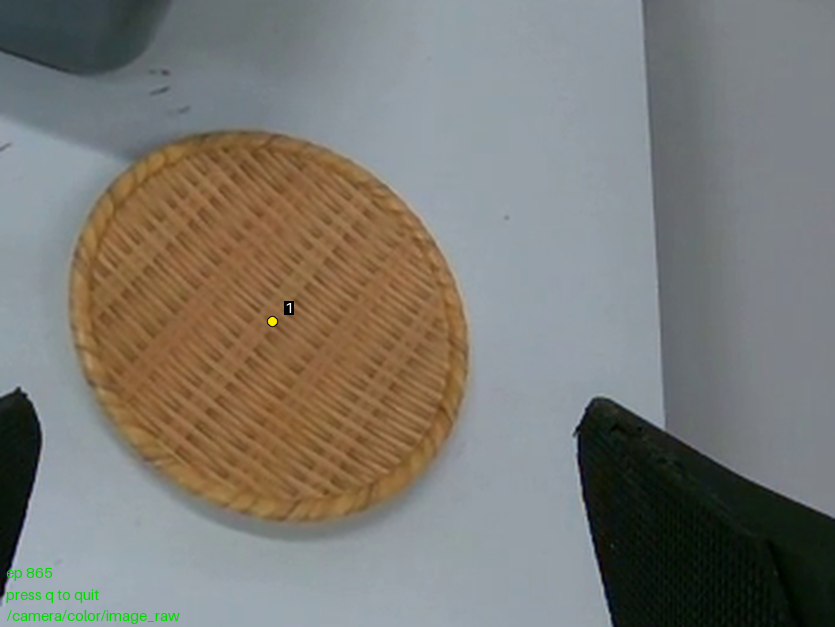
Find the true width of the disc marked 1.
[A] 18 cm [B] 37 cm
A
